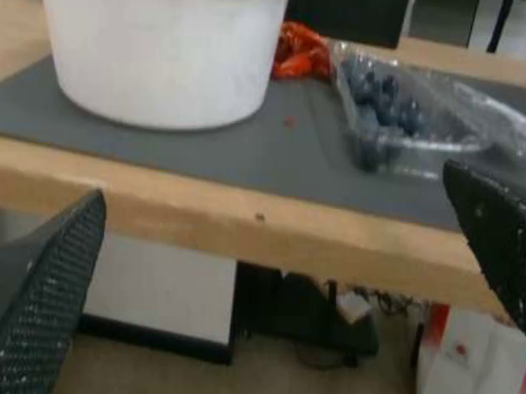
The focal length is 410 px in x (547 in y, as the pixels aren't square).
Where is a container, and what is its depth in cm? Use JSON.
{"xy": [164, 28], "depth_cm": 26.9}
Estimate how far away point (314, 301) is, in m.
1.26
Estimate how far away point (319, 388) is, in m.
1.12
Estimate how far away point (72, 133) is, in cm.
28.7
